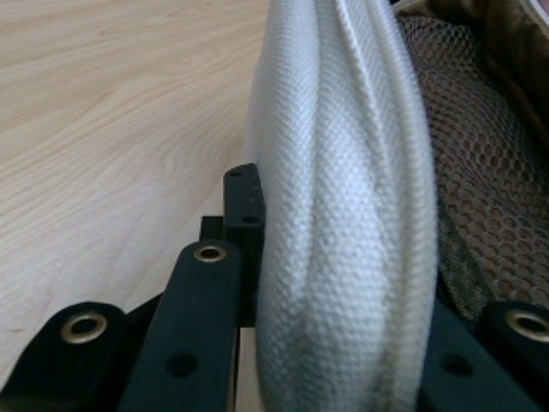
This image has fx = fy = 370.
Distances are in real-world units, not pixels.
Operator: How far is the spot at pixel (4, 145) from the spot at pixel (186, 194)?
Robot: Looks like 11.0 cm.
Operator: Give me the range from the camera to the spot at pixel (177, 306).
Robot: I'd say 6.3 cm.
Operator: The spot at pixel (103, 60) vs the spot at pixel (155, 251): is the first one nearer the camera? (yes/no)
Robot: No.
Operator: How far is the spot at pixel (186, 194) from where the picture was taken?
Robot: 22.9 cm.
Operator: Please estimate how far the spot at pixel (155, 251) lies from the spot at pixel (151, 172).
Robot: Roughly 5.6 cm in a straight line.
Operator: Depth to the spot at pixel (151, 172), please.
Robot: Its depth is about 23.0 cm.
